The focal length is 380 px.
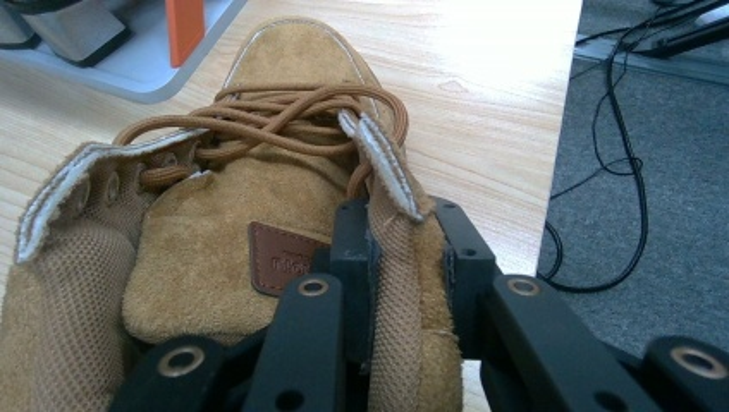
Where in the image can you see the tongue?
(214, 249)

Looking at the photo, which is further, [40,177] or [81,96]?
[81,96]

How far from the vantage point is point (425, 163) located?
9.85 inches

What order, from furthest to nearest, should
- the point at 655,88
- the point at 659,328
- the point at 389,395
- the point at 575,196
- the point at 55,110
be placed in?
1. the point at 655,88
2. the point at 575,196
3. the point at 659,328
4. the point at 55,110
5. the point at 389,395

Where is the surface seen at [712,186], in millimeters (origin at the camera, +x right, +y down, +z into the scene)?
(874, -47, 929)

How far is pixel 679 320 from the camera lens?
80.6cm

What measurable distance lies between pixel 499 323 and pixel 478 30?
0.288 m

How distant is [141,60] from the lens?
11.42 inches

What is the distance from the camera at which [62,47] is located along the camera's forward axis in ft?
0.907

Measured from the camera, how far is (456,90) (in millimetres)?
274

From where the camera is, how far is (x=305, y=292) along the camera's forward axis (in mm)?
69

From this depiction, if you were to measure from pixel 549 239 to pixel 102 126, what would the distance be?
0.908m

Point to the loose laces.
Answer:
[284,115]

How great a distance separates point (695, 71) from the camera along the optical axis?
107.0cm

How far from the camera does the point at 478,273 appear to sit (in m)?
0.078

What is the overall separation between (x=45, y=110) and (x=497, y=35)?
0.357 meters

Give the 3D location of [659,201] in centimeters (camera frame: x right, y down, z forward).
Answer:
(73.6, -0.8, 92.1)

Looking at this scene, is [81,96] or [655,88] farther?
[655,88]

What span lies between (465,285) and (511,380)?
0.063 ft
